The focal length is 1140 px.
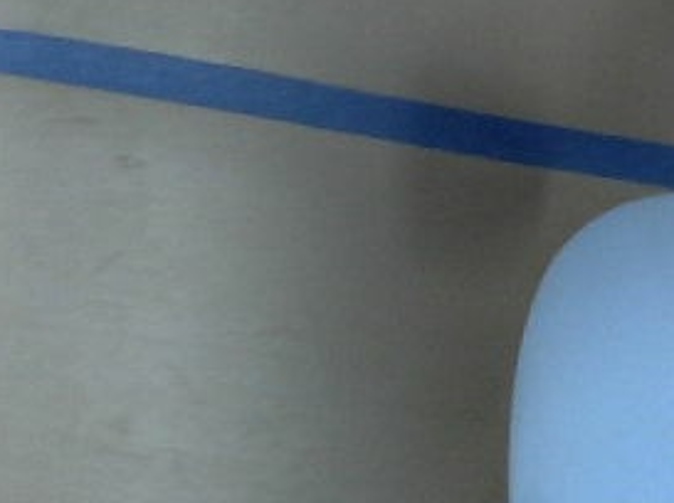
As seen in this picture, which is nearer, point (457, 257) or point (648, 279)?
point (648, 279)

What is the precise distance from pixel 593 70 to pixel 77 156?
0.377 ft

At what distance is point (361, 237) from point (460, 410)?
50mm

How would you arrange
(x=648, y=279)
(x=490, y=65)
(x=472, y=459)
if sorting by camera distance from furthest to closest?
(x=472, y=459)
(x=490, y=65)
(x=648, y=279)

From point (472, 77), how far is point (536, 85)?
0.01 meters

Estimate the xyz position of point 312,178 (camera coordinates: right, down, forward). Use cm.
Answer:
(-0.5, -1.6, 25.6)

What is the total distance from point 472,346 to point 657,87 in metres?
0.07

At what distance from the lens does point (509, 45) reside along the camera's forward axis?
243 millimetres

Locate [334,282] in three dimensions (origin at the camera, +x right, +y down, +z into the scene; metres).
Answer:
(0.000, 0.007, 0.265)

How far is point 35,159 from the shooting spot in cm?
25.9

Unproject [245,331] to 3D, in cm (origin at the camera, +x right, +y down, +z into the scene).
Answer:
(-2.1, 1.8, 27.1)

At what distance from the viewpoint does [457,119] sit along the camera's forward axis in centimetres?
24.9

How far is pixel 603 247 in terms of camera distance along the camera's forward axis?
0.682ft

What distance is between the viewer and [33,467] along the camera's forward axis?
287 millimetres

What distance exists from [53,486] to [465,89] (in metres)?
0.14

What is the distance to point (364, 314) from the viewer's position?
0.27m

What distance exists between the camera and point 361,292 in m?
0.27

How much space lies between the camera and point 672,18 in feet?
0.78

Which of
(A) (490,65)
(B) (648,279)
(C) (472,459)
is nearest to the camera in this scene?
(B) (648,279)

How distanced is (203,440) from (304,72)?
0.307 feet

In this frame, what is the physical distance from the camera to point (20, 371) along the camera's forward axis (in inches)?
10.93

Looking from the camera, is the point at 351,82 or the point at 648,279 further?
the point at 351,82
